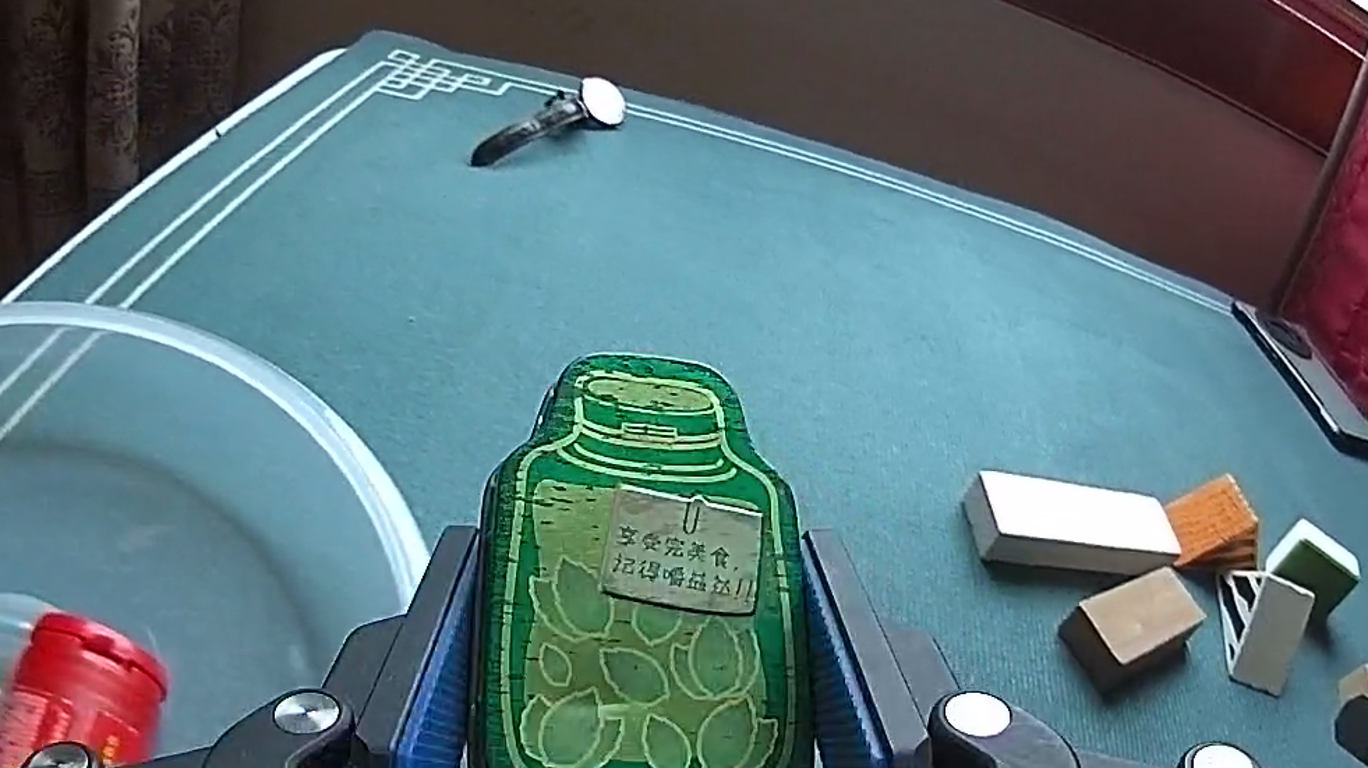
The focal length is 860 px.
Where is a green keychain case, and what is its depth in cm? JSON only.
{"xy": [636, 672], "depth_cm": 9.5}
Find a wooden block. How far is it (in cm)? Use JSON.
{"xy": [1140, 622], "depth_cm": 24.1}
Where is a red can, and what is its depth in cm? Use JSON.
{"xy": [87, 685], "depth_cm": 13.6}
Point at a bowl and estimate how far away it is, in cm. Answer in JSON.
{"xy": [48, 484], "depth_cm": 20.5}
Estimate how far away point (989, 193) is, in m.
0.73
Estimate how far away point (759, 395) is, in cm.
32.0
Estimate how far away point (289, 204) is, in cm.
35.7
